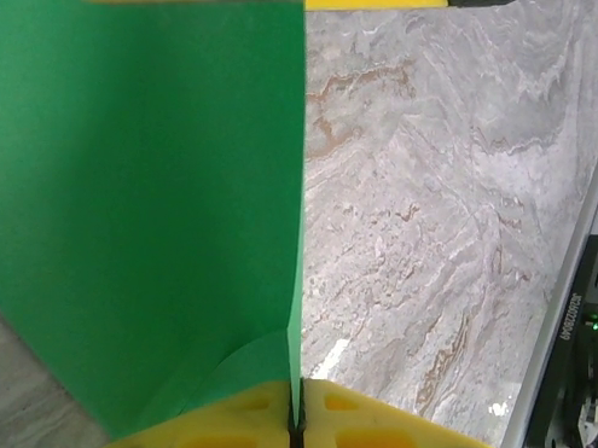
The estimated depth of point (85,360) from the camera is 0.09 m.
The distance from the camera to point (335,70) comes out to 0.14 m.
In this image, the depth of point (98,300) is roughly 0.09 m.
The depth of point (128,424) is 0.09 m.
